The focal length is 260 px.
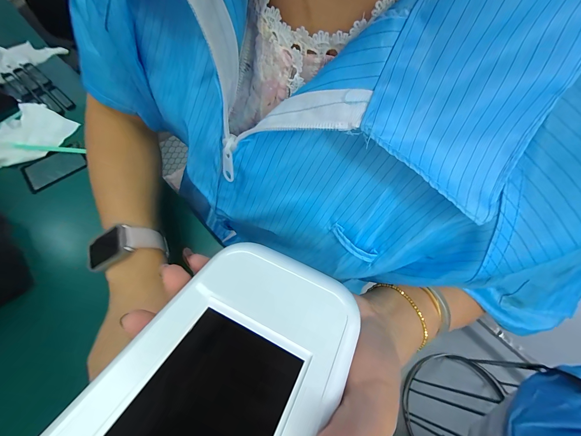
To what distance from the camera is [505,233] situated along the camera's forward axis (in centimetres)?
13.1

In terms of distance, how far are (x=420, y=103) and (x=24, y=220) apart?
1.529ft

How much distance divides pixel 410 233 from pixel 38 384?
1.478ft

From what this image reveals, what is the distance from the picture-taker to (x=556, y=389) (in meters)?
0.440

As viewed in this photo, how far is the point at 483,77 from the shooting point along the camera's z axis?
108mm

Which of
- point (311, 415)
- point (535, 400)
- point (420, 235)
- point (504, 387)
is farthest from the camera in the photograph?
point (504, 387)

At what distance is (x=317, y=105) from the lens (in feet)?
0.410

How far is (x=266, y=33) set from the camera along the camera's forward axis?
0.467 ft

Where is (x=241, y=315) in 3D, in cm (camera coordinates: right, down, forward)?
(-2.5, 5.0, 13.5)

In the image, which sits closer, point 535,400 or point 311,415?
point 311,415

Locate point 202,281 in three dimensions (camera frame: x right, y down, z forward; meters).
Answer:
(-0.047, 0.034, 0.141)

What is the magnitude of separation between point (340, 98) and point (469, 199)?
76mm

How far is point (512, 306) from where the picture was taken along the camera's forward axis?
0.253 meters

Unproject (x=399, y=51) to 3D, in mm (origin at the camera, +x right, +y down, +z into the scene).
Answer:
(46, -70, 110)

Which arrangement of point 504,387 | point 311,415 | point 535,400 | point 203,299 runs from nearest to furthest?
point 311,415 → point 203,299 → point 535,400 → point 504,387

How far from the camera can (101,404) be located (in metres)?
0.098

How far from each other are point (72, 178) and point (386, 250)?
0.444 meters

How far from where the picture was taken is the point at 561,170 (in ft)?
0.372

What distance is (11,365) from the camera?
30.6 cm

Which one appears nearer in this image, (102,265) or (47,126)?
(102,265)

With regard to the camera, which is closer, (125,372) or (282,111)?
(125,372)

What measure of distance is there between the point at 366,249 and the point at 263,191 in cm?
8.9

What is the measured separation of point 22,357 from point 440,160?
1.559ft
